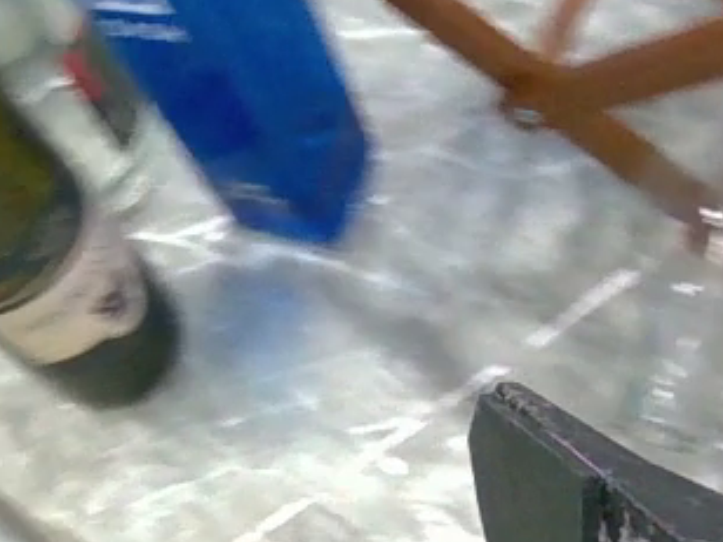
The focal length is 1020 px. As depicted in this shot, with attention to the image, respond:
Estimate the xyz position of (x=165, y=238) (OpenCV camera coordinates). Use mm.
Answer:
(-98, -16, 500)

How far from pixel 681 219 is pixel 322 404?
17.0cm

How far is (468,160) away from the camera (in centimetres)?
49.0

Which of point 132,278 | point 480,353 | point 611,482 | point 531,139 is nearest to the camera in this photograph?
point 611,482

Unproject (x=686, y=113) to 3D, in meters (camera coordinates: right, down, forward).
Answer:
(0.144, -0.071, 0.476)

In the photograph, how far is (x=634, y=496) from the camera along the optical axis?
9.7 centimetres

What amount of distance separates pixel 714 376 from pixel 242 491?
0.655ft

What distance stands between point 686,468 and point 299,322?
0.173m

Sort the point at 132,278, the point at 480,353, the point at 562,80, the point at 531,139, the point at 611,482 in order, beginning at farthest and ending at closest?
the point at 531,139 > the point at 480,353 > the point at 132,278 > the point at 562,80 > the point at 611,482

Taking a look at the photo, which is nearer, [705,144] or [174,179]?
[705,144]

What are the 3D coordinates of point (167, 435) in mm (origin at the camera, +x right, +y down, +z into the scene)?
(-88, 74, 454)

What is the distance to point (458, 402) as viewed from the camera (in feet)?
1.439

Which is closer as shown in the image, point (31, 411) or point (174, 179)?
point (31, 411)

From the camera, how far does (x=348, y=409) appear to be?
0.446 metres

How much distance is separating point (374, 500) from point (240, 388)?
80mm

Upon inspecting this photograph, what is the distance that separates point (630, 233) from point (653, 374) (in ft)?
0.214

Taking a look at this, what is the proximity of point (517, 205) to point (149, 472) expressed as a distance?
0.206m

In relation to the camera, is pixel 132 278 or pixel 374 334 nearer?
pixel 132 278

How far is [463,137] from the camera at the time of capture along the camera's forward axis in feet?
1.625

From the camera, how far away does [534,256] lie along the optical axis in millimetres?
462

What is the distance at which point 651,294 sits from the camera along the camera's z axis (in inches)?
17.56

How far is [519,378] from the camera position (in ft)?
1.440

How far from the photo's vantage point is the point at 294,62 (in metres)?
0.400
